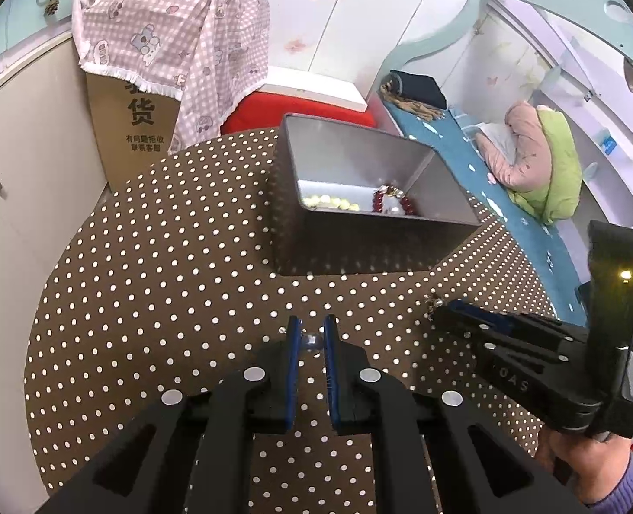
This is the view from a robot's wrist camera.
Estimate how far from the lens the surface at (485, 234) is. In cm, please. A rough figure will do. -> Looks like 30 centimetres.
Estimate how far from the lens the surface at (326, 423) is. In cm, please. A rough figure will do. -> Looks like 14 centimetres.
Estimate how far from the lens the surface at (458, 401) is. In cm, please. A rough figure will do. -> Looks like 6 centimetres.
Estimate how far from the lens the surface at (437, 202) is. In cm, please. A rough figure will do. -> Looks like 22 centimetres.
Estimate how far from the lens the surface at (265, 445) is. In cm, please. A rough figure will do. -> Looks like 12 centimetres.
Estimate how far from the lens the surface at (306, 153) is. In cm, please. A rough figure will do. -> Looks like 21 centimetres.
